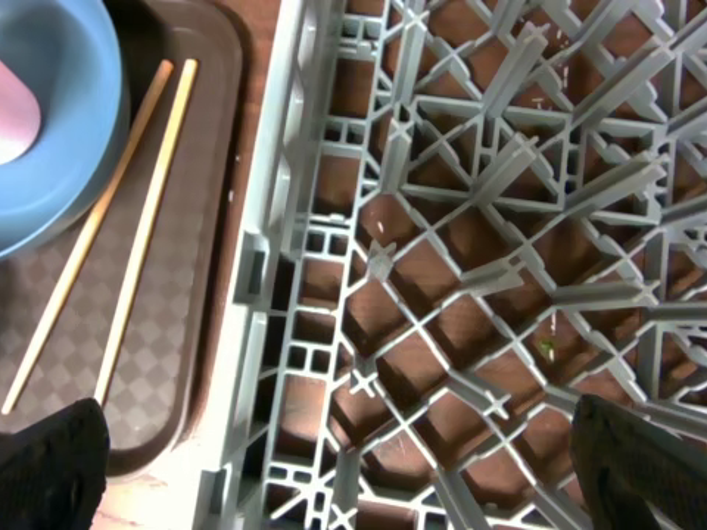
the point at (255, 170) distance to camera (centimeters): 19.6
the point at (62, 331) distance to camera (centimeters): 28.5
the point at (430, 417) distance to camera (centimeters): 28.1
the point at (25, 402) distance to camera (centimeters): 28.0
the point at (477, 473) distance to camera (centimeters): 27.7
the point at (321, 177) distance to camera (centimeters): 29.6
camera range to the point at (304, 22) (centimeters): 21.4
